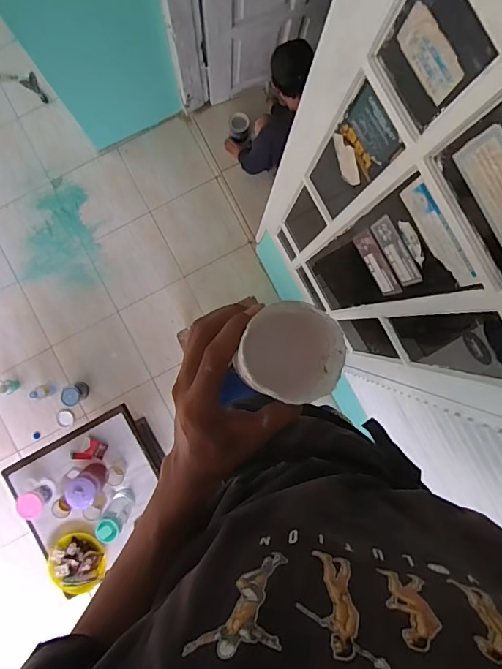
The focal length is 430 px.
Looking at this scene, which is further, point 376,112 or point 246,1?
point 246,1

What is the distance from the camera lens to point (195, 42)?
1631 millimetres

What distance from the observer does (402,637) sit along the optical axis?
0.23m

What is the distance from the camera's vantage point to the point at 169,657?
0.23 meters

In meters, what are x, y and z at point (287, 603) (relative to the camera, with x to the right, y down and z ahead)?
(0.019, 0.149, 0.252)

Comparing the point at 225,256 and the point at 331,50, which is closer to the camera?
the point at 331,50

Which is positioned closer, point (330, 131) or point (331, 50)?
point (331, 50)

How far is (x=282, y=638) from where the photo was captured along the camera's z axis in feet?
0.76

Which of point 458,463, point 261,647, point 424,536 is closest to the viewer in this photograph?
point 261,647

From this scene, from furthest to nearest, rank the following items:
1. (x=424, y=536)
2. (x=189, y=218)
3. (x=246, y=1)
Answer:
(x=189, y=218) > (x=246, y=1) > (x=424, y=536)

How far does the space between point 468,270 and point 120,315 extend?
76.25 inches

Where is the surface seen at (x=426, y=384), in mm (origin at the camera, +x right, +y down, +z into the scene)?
(392, 109, 995)

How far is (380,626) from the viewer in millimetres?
236

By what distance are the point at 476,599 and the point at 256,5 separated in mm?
1930

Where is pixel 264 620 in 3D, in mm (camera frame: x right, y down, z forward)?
(6, 152, 242)

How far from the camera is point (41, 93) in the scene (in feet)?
6.70

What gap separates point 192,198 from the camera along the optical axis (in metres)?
2.25

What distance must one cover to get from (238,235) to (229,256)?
12.6cm

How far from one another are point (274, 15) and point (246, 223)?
92.6 cm

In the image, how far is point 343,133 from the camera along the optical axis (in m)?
0.72

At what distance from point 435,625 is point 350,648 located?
0.05m

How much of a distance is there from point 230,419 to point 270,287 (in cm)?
201.6

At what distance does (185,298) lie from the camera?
2290 millimetres
